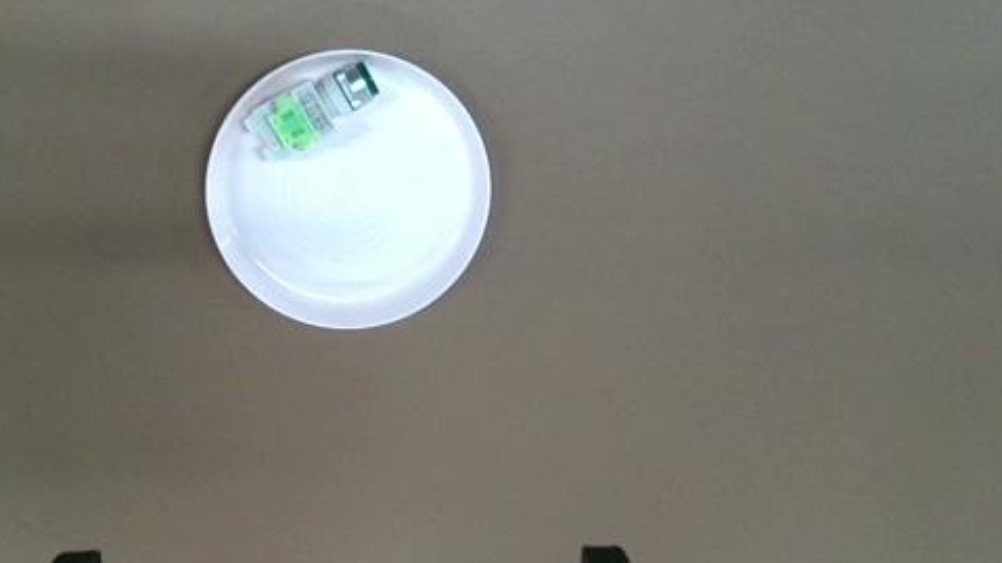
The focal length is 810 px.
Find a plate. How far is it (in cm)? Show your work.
Location: (352, 233)
Endpoints: (206, 189), (490, 189)
Apparent size = 490 − 206 = 284 px
Real size ≈ 18.5 cm
Depth = focal length × real size / apparent size = 810 × 18.5 / 284 = 52.8 cm
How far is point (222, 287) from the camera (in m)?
0.55
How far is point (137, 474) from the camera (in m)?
0.59
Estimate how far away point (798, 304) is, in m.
0.60
